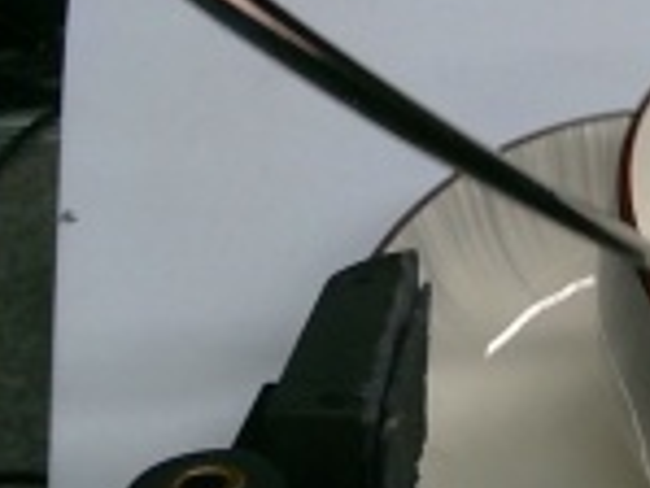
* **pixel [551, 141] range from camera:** 21 centimeters.
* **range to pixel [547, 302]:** 20 centimeters.
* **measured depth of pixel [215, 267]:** 23 centimeters.
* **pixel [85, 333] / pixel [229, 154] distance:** 6 centimeters.
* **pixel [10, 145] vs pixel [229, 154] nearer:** Pixel [229, 154].
